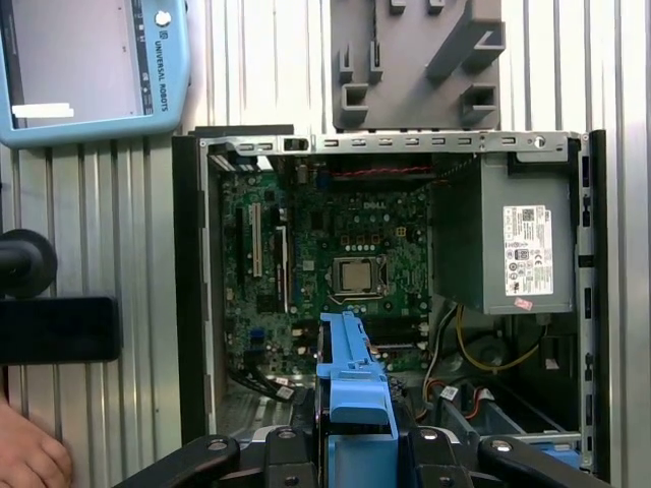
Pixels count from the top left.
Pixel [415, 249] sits 19.1 inches from the camera.
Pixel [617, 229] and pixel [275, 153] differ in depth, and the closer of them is pixel [275, 153].
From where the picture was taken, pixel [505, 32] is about 18.2 inches away.
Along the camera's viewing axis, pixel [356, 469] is 4.6 inches out.
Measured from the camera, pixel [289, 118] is 19.4 inches away.
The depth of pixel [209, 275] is 12.9 inches.
